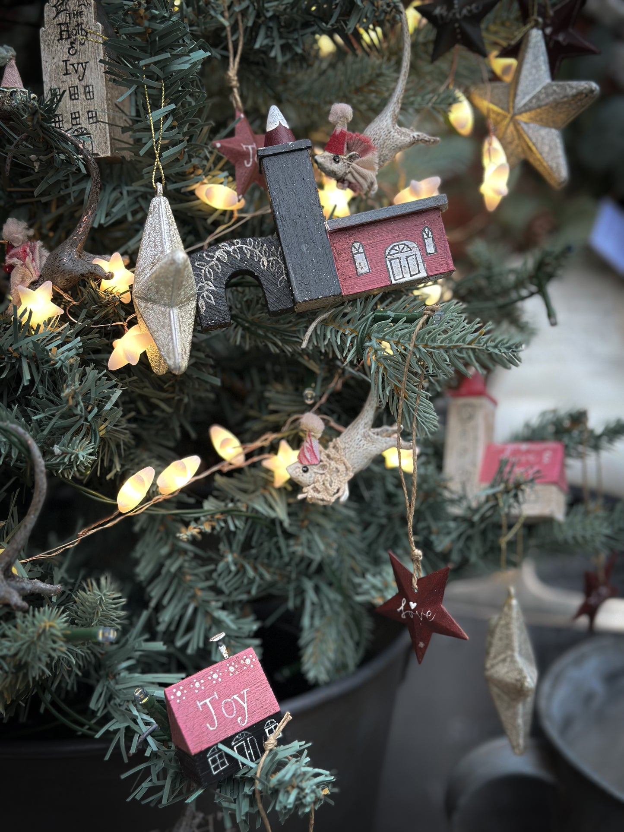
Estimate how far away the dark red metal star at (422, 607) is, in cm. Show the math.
Edge pixels: (389, 552), (467, 639)
True size: about 6.4 cm
Apparent size = sqrt((467 - 389)^2 + (639 - 552)^2) = 117 px
Focal length: about 650 px
Depth = focal length * true size / apparent size = 650 * 6.4 / 117 = 35.6 cm
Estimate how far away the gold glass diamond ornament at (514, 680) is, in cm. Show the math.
Edge pixels: (510, 586), (520, 754)
True size: about 11.5 cm
Apparent size = sqrt((520 - 510)^2 + (754 - 586)^2) = 168 px
Depth = focal length * true size / apparent size = 650 * 11.5 / 168 = 44.5 cm
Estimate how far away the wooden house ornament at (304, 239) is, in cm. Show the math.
Edge pixels: (190, 260), (452, 260)
True size: about 13.5 cm
Apparent size = 452 - 190 = 262 px
Depth = focal length * true size / apparent size = 650 * 13.5 / 262 = 33.5 cm
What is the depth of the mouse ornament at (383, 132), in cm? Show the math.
Edge pixels: (410, 33), (316, 164)
True size: about 9.1 cm
Apparent size = sqrt((410 - 316)^2 + (164 - 33)^2) = 161 px
Depth = focal length * true size / apparent size = 650 * 9.1 / 161 = 36.7 cm
